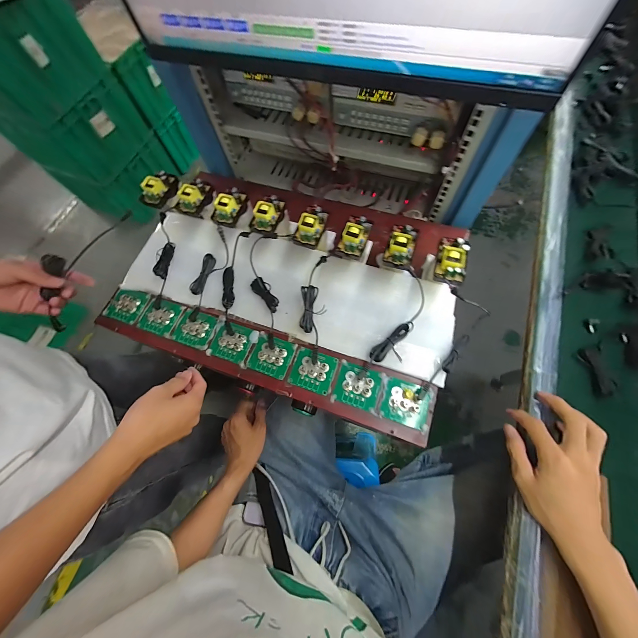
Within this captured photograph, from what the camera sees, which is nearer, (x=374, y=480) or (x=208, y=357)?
(x=208, y=357)

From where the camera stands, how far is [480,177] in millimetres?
458

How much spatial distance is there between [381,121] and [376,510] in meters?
0.715

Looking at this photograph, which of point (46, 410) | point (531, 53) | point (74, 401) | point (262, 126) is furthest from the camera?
point (262, 126)

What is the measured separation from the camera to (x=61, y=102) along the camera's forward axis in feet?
3.384

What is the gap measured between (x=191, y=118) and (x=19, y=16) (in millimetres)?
920

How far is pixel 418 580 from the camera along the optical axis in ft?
1.467

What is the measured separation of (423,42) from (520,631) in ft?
2.076

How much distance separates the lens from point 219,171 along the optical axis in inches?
26.35

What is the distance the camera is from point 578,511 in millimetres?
308

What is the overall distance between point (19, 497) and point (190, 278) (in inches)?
13.68

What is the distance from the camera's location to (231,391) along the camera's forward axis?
102.9 centimetres

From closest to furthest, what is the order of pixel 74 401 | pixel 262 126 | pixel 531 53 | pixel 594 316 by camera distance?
pixel 531 53
pixel 74 401
pixel 594 316
pixel 262 126

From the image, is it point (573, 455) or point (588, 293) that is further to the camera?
point (588, 293)

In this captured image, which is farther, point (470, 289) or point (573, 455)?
point (470, 289)

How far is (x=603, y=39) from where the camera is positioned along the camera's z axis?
0.697 meters

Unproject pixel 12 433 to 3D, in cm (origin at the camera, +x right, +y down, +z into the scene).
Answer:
(-30.6, 11.4, 27.2)

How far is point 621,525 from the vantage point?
1.201ft

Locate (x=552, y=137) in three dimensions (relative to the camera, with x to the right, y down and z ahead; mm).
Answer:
(510, -397, 595)

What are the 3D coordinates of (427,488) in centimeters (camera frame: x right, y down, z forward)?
(21.2, 32.9, 52.9)

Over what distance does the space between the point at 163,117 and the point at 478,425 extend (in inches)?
80.45

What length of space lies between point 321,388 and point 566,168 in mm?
663

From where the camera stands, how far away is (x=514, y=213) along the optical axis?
1368 millimetres
